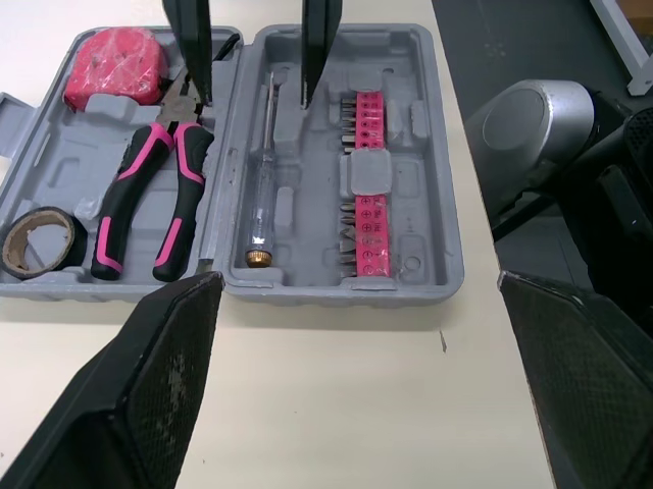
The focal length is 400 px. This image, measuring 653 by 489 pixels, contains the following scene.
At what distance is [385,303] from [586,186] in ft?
0.666

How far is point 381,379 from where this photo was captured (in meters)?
0.187

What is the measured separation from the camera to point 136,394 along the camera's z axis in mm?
57

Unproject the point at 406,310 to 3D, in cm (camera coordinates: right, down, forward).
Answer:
(3.8, 3.3, 20.1)

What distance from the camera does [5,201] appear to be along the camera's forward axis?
8.51 inches

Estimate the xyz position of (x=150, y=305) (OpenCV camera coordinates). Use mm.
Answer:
(-33, 11, 75)

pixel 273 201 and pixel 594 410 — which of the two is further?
pixel 273 201

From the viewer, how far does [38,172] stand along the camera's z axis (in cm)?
23.3

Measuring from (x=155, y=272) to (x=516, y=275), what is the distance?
0.162 meters

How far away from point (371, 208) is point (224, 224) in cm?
7.4

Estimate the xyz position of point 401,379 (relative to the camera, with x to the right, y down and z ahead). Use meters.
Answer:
(0.033, 0.062, 0.186)

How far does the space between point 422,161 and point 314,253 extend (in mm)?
86

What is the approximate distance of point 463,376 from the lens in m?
0.186

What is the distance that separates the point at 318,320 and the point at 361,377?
0.034m

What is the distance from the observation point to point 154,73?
257 millimetres

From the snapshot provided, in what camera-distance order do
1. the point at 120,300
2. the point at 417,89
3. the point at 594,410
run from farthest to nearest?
1. the point at 417,89
2. the point at 120,300
3. the point at 594,410

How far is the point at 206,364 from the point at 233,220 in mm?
121

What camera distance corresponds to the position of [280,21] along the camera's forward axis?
12.22 inches

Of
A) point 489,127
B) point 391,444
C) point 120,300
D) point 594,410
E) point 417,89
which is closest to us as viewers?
point 594,410

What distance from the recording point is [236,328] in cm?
20.1

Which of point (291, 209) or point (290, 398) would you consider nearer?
point (290, 398)

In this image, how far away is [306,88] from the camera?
18.2cm
